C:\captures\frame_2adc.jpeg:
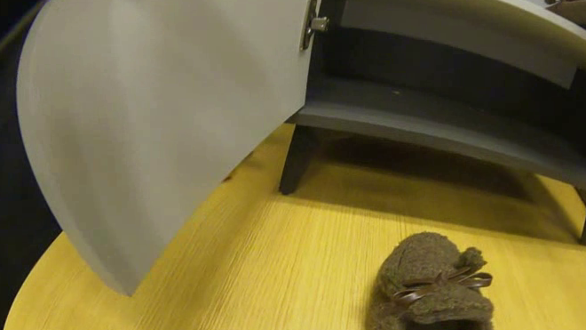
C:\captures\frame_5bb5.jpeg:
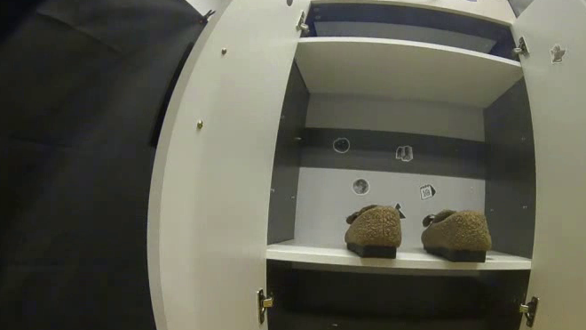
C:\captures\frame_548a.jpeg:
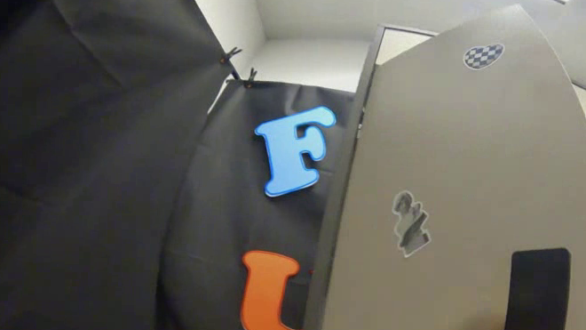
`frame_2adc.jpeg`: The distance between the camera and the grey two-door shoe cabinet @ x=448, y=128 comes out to 287 mm.
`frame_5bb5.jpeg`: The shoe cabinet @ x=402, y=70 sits 574 mm from the camera.
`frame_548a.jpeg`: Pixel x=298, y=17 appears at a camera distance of 1913 mm.
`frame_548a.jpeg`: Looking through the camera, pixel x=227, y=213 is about 850 mm away.
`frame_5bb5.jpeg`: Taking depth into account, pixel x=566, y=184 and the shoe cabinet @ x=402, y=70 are 434 mm apart.
